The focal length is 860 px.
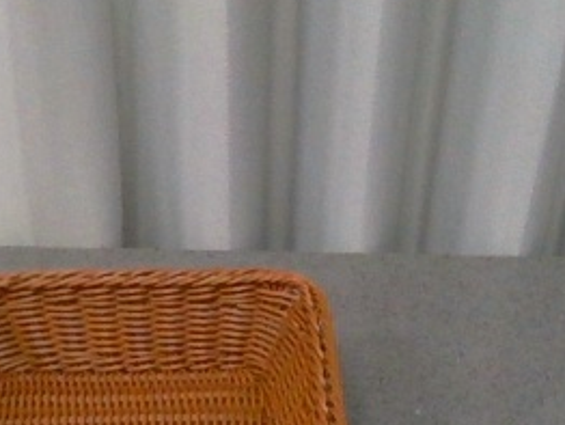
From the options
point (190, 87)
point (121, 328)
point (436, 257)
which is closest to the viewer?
point (121, 328)

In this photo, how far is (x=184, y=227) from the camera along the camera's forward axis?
74.8 centimetres

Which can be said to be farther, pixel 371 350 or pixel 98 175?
pixel 98 175

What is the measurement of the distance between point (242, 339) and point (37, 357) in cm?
13.5

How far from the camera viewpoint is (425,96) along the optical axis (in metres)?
0.721

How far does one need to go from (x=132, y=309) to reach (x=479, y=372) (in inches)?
9.47

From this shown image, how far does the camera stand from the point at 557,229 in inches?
30.63

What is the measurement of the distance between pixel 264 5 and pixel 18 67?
0.194 meters

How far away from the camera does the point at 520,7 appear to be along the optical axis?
67.1cm

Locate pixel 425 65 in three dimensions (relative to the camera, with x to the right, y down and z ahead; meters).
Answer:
(0.115, -0.117, 0.709)

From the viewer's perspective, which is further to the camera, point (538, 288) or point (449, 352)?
point (538, 288)

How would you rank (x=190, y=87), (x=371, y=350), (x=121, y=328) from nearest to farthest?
(x=121, y=328) < (x=371, y=350) < (x=190, y=87)

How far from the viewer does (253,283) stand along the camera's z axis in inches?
21.72

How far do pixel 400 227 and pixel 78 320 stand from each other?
327mm

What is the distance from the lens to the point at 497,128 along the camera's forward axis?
715mm

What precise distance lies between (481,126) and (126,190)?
30.4cm

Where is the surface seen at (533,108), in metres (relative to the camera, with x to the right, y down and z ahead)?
(0.198, -0.081, 0.695)

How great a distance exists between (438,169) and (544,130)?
95mm

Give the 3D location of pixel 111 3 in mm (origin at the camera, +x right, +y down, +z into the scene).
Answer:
(-132, -160, 666)

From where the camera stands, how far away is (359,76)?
0.689 m

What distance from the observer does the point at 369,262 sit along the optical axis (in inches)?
28.87

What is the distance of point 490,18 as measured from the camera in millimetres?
686

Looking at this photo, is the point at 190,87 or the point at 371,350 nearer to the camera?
the point at 371,350
